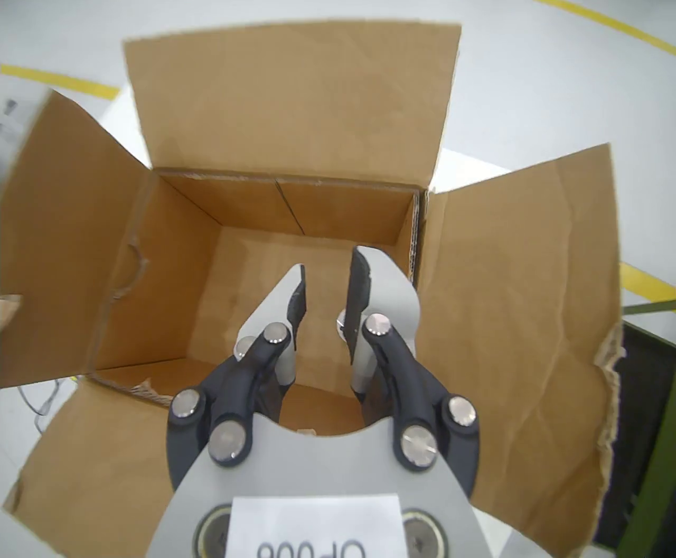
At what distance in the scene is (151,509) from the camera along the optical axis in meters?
0.183

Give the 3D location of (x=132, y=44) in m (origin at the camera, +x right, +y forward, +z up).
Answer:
(-0.191, 0.224, 0.217)

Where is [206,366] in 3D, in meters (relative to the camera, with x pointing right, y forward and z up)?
(-0.179, 0.364, -0.144)

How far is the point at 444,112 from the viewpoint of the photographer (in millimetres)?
199

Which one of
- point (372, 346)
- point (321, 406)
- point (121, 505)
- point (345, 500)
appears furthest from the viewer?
point (321, 406)

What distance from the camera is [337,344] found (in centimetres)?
36.0

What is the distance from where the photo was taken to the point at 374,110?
208 millimetres

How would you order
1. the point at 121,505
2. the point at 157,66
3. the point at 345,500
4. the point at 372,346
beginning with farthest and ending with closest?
the point at 157,66 > the point at 121,505 > the point at 372,346 > the point at 345,500

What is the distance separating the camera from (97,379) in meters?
0.240

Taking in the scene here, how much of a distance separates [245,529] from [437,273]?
19.0 centimetres

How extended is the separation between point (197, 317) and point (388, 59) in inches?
15.92

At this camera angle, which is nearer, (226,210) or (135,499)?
(135,499)

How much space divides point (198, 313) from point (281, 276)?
14.3 cm

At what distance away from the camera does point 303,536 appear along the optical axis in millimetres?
43

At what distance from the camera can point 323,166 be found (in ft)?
0.787

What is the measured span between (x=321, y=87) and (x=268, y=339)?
217 mm

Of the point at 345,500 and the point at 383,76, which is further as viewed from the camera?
the point at 383,76

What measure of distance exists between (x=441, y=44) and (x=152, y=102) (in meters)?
0.273

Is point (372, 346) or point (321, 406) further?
point (321, 406)

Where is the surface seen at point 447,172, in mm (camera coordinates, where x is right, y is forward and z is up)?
(191, 399, 153)

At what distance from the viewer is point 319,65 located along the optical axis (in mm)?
201

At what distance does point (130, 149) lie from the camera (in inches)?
19.58

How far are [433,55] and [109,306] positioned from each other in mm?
379
